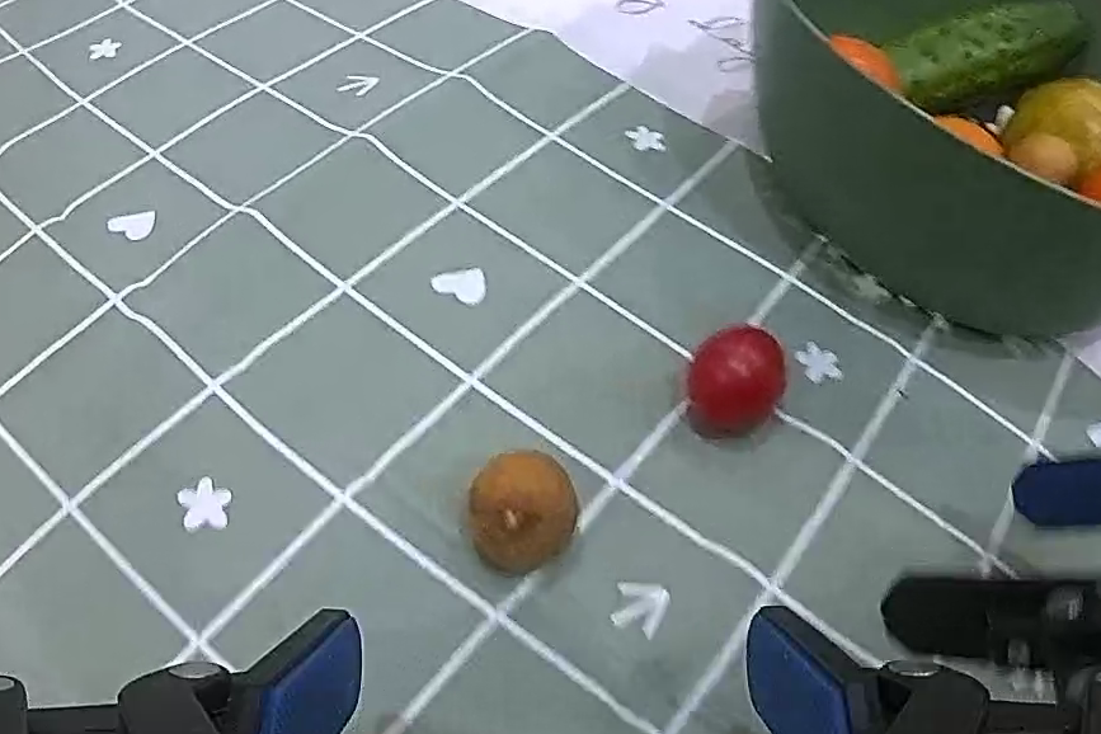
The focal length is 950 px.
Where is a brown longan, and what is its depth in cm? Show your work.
Position in the image: (523, 509)
Opposite edges: (521, 450), (521, 575)
Apparent size = 575 - 450 = 125 px
Actual size ≈ 2.9 cm
Depth = focal length × actual size / apparent size = 950 × 2.9 / 125 = 22.0 cm
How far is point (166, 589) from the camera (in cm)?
20.5
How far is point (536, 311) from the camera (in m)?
0.270
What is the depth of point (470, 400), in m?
0.248
